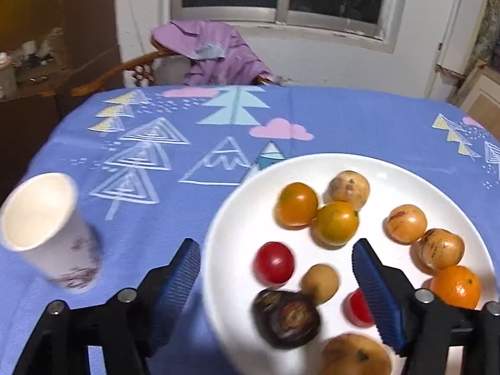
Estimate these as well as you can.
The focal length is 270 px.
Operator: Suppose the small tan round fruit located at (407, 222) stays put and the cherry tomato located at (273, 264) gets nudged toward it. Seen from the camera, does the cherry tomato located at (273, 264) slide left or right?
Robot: right
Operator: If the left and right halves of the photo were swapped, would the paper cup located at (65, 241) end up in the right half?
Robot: yes
